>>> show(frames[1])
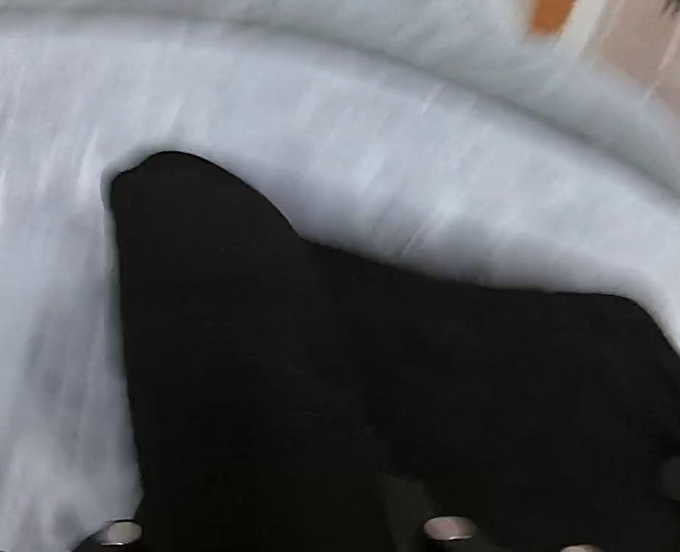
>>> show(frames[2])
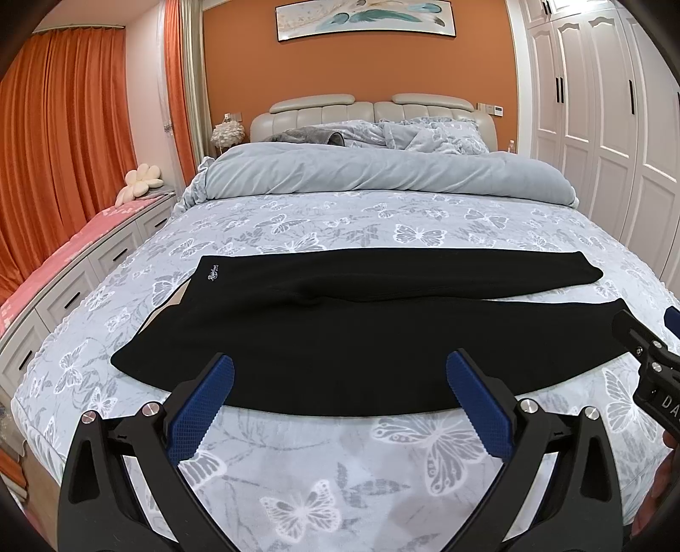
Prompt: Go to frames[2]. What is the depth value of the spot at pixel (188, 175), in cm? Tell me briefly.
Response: Close to 171.9 centimeters.

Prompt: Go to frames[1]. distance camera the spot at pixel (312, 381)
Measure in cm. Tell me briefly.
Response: The spot at pixel (312, 381) sits about 10.7 centimeters away.

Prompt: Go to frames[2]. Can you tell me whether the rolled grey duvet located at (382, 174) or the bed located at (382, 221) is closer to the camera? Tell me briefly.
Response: The bed is nearer the lens.

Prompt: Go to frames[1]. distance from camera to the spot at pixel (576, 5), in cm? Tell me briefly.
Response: Its depth is about 171.8 centimeters.

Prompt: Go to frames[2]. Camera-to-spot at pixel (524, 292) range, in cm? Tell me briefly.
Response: Roughly 37.4 centimeters from the viewpoint.

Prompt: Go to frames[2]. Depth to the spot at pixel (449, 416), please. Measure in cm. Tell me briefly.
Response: Estimated at 23.2 centimeters.

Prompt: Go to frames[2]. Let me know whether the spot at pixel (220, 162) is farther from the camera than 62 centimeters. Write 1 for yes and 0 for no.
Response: 1

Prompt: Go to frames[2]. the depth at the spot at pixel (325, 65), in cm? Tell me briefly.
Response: About 158.6 centimeters from the camera.

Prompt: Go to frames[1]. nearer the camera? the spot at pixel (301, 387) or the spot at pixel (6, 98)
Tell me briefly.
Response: I'd say the spot at pixel (301, 387).

